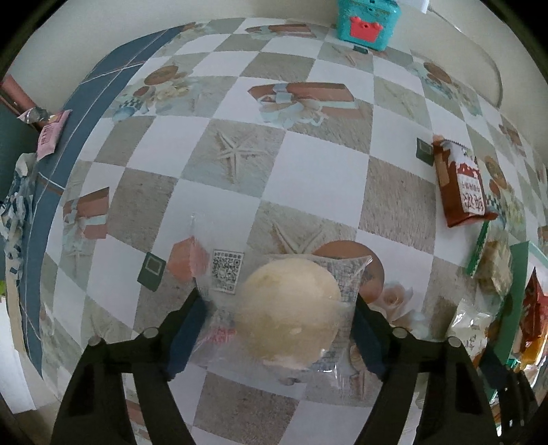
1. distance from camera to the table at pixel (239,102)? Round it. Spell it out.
Sixteen centimetres
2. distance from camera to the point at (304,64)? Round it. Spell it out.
Seventeen centimetres
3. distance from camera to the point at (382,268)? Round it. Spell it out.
Twelve centimetres
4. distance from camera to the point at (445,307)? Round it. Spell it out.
Eleven centimetres
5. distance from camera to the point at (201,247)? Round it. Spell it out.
Thirteen centimetres
